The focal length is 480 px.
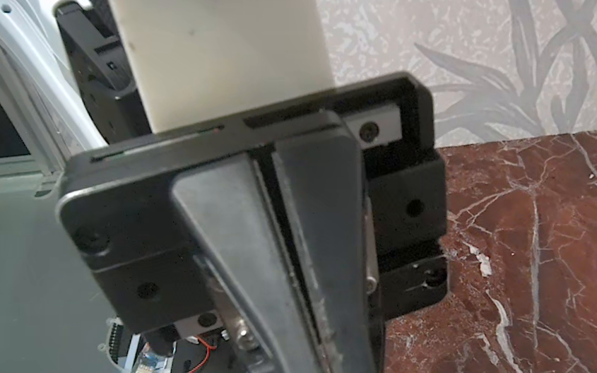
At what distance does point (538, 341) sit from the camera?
404 millimetres

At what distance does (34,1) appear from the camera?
300 millimetres

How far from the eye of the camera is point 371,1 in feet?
2.103

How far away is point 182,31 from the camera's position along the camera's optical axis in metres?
0.127

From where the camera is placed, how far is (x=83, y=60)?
0.866ft

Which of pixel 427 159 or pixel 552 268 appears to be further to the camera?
pixel 552 268

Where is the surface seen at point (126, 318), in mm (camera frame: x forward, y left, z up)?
(145, 48, -37)

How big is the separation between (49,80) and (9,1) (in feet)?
0.156

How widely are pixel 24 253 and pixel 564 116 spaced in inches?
29.65

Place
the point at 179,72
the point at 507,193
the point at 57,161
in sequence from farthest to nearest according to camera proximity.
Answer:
1. the point at 57,161
2. the point at 507,193
3. the point at 179,72

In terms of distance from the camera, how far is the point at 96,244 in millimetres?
128

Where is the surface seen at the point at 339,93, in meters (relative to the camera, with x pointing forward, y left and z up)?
(0.143, -0.013, 0.024)

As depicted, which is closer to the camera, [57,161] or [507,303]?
[507,303]

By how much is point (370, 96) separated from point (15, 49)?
309 millimetres

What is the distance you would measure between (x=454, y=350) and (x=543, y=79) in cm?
44.7

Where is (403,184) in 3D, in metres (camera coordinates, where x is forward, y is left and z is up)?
(0.144, -0.033, 0.000)

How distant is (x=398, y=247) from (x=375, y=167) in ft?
0.083

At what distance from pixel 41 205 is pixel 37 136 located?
0.092m

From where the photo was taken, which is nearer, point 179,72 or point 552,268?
point 179,72

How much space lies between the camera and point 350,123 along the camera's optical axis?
142mm

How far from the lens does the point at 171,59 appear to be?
0.428 ft

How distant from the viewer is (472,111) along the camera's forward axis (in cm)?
71.2

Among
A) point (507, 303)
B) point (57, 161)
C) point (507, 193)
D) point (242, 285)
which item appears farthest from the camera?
point (57, 161)
